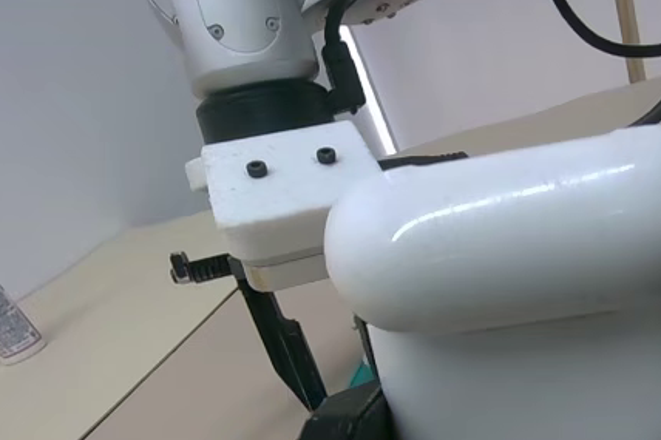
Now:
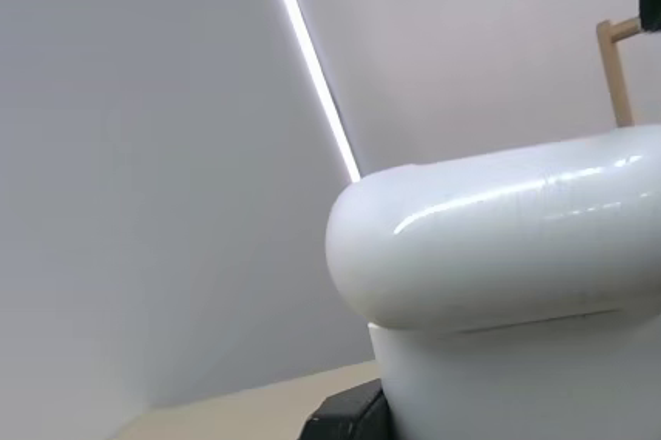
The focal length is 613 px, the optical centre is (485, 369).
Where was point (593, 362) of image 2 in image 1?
moved
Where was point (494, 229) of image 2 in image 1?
moved
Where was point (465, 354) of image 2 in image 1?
moved
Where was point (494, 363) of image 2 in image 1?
moved
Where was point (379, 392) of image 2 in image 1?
on the gripper
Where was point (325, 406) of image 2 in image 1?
on the gripper
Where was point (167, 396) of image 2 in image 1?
[144, 216]
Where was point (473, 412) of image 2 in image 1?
moved
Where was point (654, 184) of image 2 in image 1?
moved
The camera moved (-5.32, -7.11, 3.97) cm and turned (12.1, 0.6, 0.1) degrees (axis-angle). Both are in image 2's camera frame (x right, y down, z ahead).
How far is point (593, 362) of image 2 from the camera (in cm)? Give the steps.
Match in image 1: it moved, so can't triangulate
Depth by eye ~ 8.3 cm
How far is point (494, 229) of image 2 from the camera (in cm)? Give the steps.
Match in image 1: it moved, so can't triangulate
Depth by eye ~ 7.0 cm
